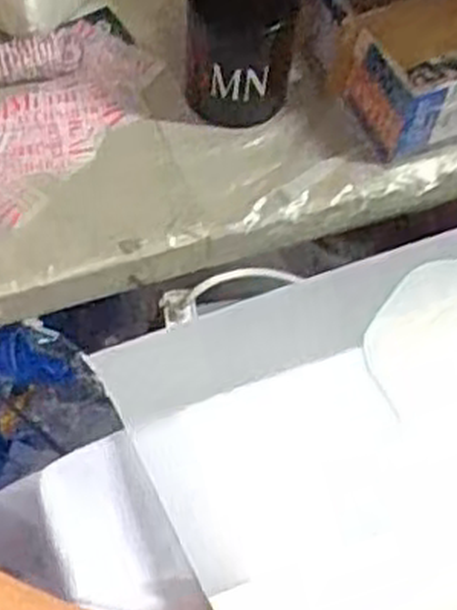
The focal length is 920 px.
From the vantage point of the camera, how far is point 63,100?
73.8 centimetres

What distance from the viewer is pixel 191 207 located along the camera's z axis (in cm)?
67.7

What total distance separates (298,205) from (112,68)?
0.656ft

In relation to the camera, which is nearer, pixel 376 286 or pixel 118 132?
pixel 376 286

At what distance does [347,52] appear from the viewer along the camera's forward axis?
707 millimetres

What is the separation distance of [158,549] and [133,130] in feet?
1.273

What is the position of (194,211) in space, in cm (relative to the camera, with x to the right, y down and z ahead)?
(-2.5, -6.8, 67.6)

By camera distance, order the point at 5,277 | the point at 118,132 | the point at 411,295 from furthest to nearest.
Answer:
the point at 118,132 → the point at 5,277 → the point at 411,295

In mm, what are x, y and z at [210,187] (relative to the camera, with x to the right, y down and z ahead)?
(-14, -88, 689)

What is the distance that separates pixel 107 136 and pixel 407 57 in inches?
9.66

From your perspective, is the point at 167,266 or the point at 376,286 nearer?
the point at 376,286

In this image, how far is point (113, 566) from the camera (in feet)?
1.400

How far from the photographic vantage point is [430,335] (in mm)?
485

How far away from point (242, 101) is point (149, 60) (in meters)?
0.100

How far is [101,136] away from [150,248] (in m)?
0.117

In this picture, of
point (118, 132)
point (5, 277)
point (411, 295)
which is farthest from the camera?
point (118, 132)

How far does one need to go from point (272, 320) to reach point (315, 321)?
24 millimetres

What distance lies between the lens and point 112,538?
0.433 m

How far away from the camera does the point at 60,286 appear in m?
0.657

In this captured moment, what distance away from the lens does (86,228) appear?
25.94 inches

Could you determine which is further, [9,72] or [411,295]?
[9,72]

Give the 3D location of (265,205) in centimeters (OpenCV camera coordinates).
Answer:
(2.7, -7.3, 68.3)

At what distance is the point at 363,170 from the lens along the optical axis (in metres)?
0.714
